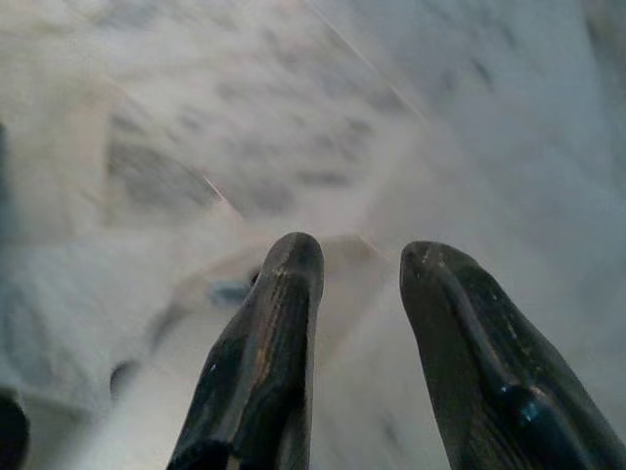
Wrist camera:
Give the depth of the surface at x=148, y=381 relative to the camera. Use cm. roughly 62.2 cm
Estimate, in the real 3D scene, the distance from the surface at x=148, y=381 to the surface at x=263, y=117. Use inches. roughly 18.1 in
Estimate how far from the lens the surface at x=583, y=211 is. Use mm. roughly 816 mm
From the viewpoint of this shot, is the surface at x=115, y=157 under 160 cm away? yes
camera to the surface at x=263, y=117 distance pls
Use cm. roughly 64.3 cm
